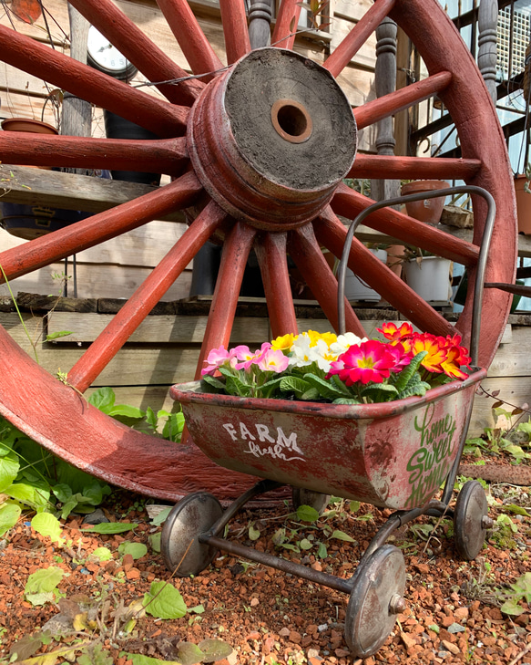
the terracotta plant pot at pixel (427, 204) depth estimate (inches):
62.4
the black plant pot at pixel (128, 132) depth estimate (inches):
52.4
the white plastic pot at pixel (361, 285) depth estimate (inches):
65.6
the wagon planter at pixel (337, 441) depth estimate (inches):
33.4
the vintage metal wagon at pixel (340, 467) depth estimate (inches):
34.0
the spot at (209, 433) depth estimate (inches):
37.0
